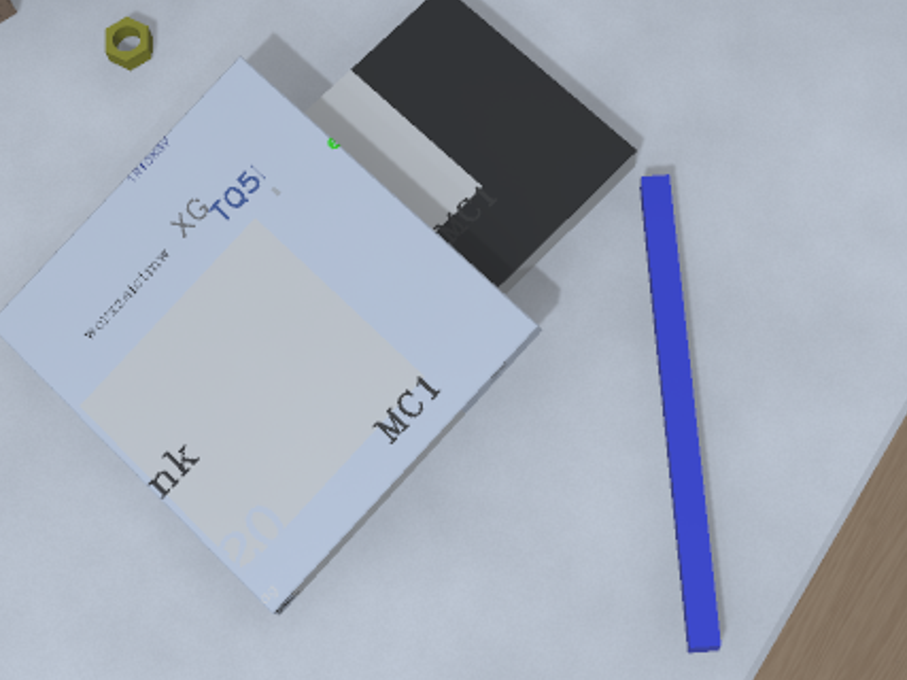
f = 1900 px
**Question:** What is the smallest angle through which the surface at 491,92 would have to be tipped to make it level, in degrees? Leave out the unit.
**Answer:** 0

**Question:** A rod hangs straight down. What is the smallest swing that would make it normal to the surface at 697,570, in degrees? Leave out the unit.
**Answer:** 0

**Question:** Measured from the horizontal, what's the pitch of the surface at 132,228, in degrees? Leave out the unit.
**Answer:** 11

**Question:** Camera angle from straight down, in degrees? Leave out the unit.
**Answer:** 18

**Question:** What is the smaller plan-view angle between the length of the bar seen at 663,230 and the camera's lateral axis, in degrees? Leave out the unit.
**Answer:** 87

